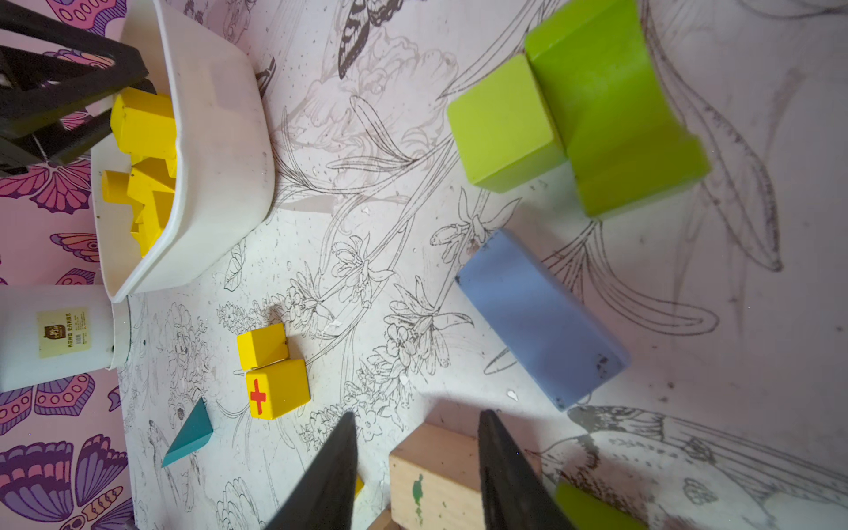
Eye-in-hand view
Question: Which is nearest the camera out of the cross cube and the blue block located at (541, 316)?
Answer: the blue block

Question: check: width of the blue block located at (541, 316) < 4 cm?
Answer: yes

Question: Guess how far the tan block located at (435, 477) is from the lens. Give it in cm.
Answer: roughly 12.1 cm

